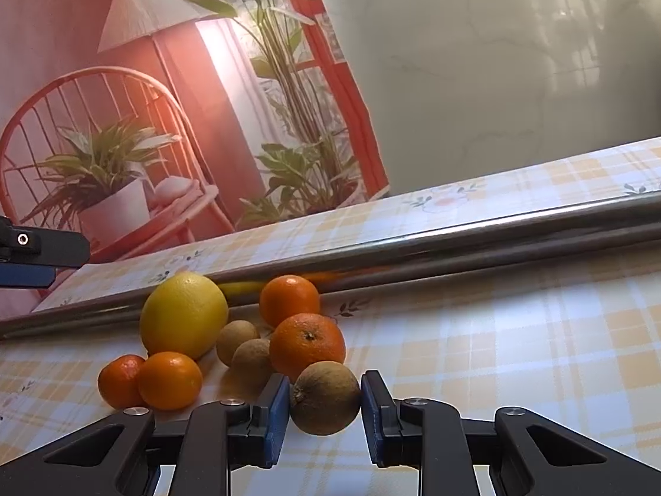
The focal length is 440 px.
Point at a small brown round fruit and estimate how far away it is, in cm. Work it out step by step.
Position in the image: (235, 333)
Edge pixels: (217, 355), (250, 322)
Span in pixels = √((250 - 217)² + (355 - 322)²) = 47 px
Physical span ≈ 2.8 cm
Distance from the camera = focal length · physical span / span in pixels = 440 · 2.8 / 47 = 26.2 cm
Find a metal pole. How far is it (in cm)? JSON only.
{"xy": [618, 221], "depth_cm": 20.0}
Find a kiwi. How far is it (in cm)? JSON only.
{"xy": [323, 395], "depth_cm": 12.7}
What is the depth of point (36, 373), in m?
0.365
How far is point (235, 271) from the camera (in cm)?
30.9
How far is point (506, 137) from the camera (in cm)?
120.2
